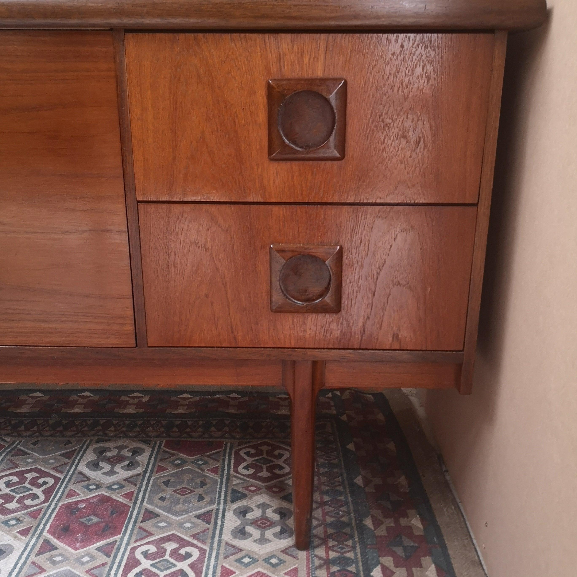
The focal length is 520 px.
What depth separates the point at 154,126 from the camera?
546 millimetres

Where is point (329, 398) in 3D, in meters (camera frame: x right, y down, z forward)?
(0.08, 0.23, 1.08)

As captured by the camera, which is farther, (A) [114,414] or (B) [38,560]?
(A) [114,414]

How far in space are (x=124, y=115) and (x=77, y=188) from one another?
0.09m

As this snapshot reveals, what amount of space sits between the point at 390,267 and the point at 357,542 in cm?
39

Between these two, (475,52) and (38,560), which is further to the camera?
(38,560)

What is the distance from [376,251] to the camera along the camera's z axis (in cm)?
57

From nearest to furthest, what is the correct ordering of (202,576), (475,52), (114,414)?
(475,52) < (202,576) < (114,414)

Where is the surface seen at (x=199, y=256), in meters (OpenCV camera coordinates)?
(-0.10, -0.04, 0.58)

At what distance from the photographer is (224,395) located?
1087 millimetres

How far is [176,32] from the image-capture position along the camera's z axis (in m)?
0.52

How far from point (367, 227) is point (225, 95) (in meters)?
0.20

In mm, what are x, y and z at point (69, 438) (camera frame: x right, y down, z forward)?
(-395, 271, 948)

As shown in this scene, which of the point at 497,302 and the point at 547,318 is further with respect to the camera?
the point at 497,302

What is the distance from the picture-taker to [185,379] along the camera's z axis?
0.65 m

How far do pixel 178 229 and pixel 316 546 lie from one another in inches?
18.2

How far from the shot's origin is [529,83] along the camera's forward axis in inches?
22.8

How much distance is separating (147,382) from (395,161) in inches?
15.6

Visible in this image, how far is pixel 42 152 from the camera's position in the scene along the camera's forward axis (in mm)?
557

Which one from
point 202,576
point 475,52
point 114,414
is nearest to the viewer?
point 475,52

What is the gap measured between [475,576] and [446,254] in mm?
417

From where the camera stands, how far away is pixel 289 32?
52 centimetres

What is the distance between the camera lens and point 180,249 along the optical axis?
0.58m
